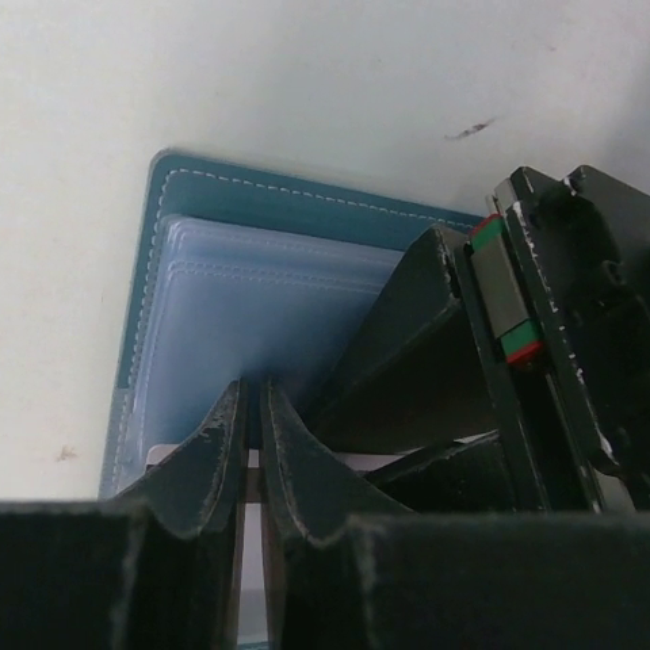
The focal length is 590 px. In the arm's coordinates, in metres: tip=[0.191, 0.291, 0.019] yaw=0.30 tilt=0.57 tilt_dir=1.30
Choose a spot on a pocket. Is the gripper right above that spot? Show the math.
Pocket: pixel (276, 299)
Going straight down, the gripper lands at: (240, 373)
Offset right in the image ≈ 0.009 m
Offset up in the image ≈ 0.021 m
Image right, in the arm's axes = (cos(yaw), sin(yaw)) = (cos(0.30), sin(0.30)) = (0.955, 0.296)
Image up, in the arm's axes = (-sin(yaw), cos(yaw)) = (-0.296, 0.955)
Move = offset right × image right + offset up × image up = 0.009 × (0.955, 0.296) + 0.021 × (-0.296, 0.955) = (0.002, 0.023) m
Goal = tip + move = (0.191, 0.291) + (0.002, 0.023) = (0.193, 0.314) m
Length of the move = √(0.002² + 0.023²) = 0.023 m
Lined up (within 0.02 m)? 0.023 ≥ 0.02, so no
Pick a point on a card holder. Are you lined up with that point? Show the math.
Card holder: pixel (220, 271)
Going straight down, the gripper lands at: (240, 373)
Offset right in the image ≈ -0.005 m
Offset up in the image ≈ 0.030 m
Image right, in the arm's axes = (cos(yaw), sin(yaw)) = (cos(0.30), sin(0.30)) = (0.955, 0.296)
Image up, in the arm's axes = (-sin(yaw), cos(yaw)) = (-0.296, 0.955)
Move = offset right × image right + offset up × image up = -0.005 × (0.955, 0.296) + 0.030 × (-0.296, 0.955) = (-0.014, 0.027) m
Goal = tip + move = (0.191, 0.291) + (-0.014, 0.027) = (0.177, 0.318) m
Length of the move = √((-0.014)² + 0.027²) = 0.030 m
Lined up (within 0.02 m)? 0.030 ≥ 0.02, so no
